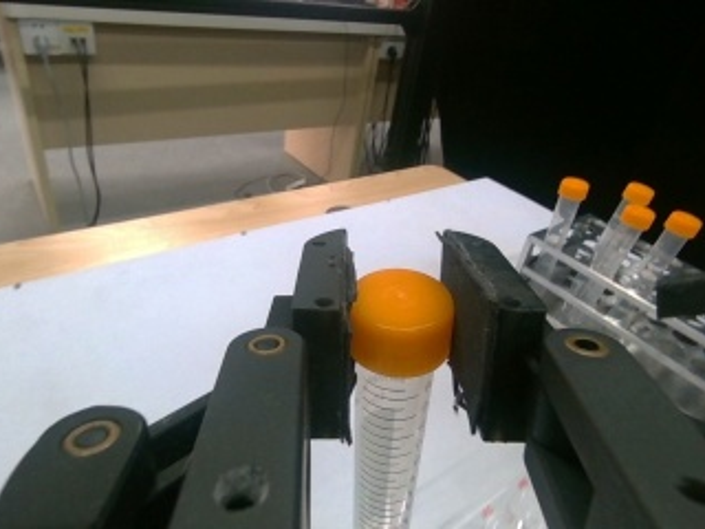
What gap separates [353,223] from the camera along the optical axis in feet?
1.782

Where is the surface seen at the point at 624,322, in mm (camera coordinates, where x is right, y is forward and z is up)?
(215, 379, -46)

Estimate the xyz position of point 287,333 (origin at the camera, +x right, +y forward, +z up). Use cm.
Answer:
(-1.0, 7.1, -1.0)

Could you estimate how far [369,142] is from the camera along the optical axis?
2.016 meters

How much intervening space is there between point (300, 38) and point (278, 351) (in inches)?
69.84

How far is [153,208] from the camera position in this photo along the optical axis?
1.881 meters

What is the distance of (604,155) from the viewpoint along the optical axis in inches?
46.22

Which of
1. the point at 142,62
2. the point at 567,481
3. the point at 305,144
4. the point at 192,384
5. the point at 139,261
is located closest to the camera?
the point at 567,481

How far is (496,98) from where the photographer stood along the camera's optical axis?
142.4 cm

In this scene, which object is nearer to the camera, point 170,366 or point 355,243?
point 170,366

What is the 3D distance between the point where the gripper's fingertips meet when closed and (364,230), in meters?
0.424

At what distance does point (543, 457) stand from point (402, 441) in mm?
35

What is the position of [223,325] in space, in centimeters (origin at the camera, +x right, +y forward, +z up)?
(-10.1, 37.4, -4.8)

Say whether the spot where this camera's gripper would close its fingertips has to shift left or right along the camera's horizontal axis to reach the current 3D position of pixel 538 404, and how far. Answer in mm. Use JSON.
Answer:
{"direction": "right", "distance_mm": 20}

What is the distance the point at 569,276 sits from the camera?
16.49 inches

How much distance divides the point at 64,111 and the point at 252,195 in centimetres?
85.7

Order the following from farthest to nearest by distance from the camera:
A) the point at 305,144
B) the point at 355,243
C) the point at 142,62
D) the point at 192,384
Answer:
the point at 305,144
the point at 142,62
the point at 355,243
the point at 192,384

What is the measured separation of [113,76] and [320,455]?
1449mm

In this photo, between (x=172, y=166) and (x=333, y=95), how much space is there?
88.4 cm

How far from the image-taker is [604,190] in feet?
3.912

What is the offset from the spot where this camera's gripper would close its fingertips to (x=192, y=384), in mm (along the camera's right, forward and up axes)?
(-117, 210, -79)

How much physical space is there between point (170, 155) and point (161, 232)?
200.9 cm

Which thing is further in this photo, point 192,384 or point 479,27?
point 479,27

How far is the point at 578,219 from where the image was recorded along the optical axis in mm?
461

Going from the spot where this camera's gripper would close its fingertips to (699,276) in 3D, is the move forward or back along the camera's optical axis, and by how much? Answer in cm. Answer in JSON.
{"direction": "forward", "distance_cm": 15.7}

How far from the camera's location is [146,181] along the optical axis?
6.752 feet

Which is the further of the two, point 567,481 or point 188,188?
point 188,188
